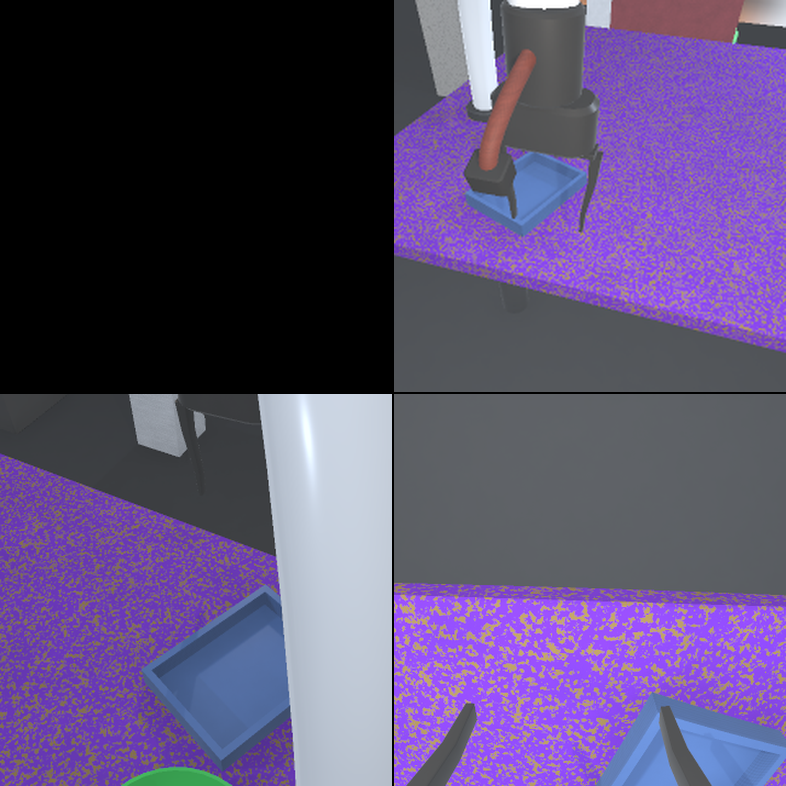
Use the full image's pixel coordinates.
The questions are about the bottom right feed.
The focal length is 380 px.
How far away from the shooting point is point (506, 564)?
0.980 metres

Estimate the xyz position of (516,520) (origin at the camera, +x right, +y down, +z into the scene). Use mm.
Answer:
(-185, -177, 945)

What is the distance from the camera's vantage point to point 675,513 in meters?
0.948

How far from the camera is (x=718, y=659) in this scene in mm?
248

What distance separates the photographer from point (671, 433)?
88.6cm

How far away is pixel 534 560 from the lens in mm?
978

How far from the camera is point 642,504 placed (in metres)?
0.940

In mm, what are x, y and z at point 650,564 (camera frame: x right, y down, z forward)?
(157, -66, 988)

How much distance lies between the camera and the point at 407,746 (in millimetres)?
268

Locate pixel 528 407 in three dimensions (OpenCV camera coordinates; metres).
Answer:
(-0.150, -0.446, 0.859)

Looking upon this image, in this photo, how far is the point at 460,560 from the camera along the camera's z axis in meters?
0.973

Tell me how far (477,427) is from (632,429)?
0.382m

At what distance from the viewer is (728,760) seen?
0.898ft
